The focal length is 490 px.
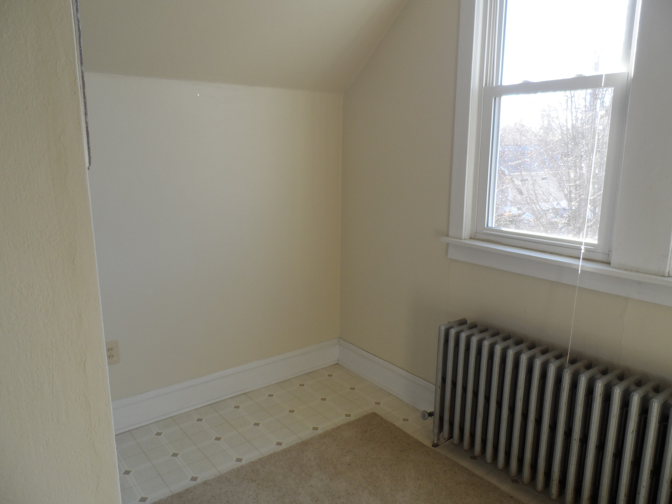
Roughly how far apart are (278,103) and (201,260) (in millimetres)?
946

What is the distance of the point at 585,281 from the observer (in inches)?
73.2

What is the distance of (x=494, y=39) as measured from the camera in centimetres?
212

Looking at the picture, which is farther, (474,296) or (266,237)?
(266,237)

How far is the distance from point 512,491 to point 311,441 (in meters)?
0.91

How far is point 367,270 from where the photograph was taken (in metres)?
2.91

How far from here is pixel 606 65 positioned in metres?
1.77

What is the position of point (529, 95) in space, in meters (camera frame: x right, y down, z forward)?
(0.80, -0.65, 2.04)

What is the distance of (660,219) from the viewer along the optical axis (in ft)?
5.35

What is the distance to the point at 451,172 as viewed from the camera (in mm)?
2318

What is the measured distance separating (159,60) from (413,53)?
3.96 feet

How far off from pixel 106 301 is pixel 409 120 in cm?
173

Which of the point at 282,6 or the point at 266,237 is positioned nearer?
the point at 282,6

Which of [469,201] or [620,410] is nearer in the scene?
[620,410]

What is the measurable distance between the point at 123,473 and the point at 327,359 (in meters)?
1.39

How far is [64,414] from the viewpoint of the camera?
33.6 inches

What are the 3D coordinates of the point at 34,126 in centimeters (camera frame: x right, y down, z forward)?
(-47, -20, 77)

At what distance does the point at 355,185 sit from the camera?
2.90m

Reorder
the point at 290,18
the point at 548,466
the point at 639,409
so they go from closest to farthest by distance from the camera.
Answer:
the point at 639,409 → the point at 548,466 → the point at 290,18

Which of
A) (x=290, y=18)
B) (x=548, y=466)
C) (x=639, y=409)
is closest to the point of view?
(x=639, y=409)

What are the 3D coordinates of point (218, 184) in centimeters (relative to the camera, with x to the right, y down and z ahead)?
(-61, -35, 255)

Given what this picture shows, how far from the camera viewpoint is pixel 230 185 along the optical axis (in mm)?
2598

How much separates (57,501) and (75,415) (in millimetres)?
159
